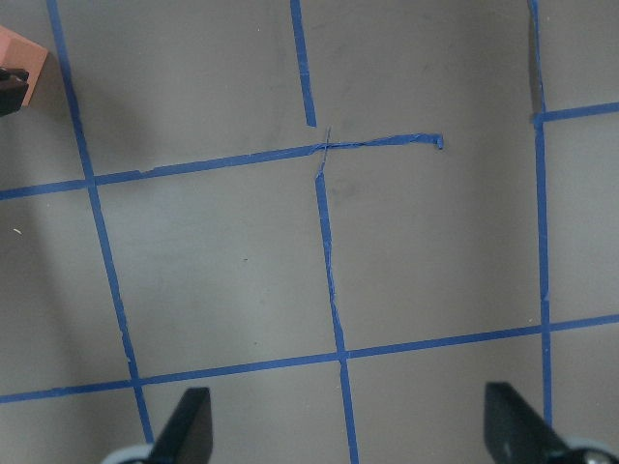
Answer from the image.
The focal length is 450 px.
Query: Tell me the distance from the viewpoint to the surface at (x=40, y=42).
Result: 453 millimeters
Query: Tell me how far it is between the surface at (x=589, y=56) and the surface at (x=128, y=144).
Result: 492 millimeters
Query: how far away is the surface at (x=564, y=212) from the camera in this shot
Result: 494 millimeters
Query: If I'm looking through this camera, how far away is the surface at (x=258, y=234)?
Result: 498 millimeters
